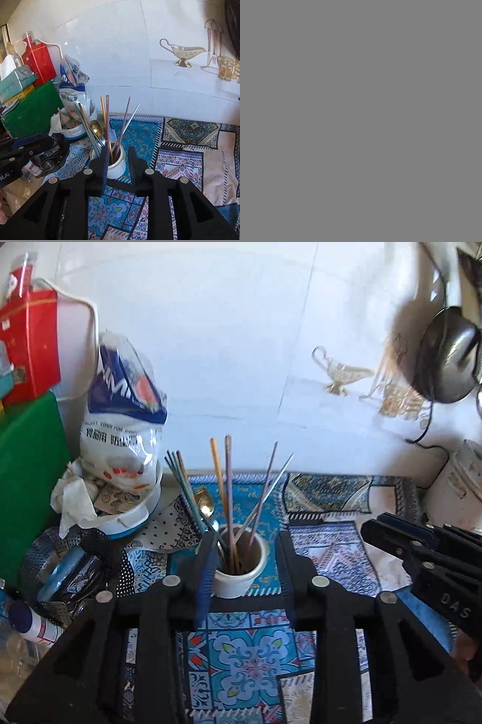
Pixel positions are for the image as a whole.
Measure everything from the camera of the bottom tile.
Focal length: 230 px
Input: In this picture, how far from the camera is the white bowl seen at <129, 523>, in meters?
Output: I'd estimate 0.300 m.
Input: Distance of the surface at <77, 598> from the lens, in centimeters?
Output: 22.8 cm, roughly.
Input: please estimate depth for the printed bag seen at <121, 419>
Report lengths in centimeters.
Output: Its depth is about 27.5 cm.
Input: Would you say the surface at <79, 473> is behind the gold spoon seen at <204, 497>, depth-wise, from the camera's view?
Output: Yes.
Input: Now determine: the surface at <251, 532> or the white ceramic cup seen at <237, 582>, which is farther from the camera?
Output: That would be the surface at <251, 532>.
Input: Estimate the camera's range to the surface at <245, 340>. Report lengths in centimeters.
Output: Depth: 30.5 cm.
